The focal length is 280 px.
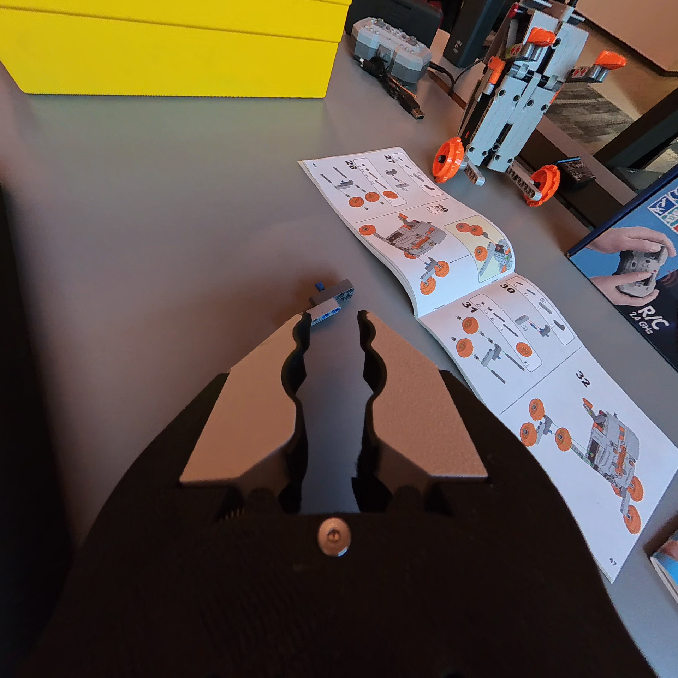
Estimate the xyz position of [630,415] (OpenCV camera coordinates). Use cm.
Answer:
(22.3, 5.8, 21.7)

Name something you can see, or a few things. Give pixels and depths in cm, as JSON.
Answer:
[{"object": "grey desk", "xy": [165, 220], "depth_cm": 19.9}]

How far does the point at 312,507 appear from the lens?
142 mm

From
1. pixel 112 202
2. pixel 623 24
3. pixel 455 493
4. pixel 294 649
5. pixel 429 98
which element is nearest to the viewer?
pixel 294 649

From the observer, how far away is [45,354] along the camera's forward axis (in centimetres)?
14.5

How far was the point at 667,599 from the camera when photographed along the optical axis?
161mm

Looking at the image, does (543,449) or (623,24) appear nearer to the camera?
(543,449)

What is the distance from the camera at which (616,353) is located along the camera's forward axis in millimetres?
246

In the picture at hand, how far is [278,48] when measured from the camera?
0.857 feet

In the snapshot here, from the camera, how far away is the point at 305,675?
0.04 meters

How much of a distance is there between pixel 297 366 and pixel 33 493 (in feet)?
0.39

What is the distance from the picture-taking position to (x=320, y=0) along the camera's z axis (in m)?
0.24

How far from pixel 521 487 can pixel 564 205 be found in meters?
0.43

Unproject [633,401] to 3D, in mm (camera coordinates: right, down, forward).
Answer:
(233, 49, 225)

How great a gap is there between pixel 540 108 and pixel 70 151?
408 mm

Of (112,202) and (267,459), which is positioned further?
(112,202)

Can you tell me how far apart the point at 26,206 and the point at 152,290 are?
0.10 metres

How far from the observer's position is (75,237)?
0.581 ft
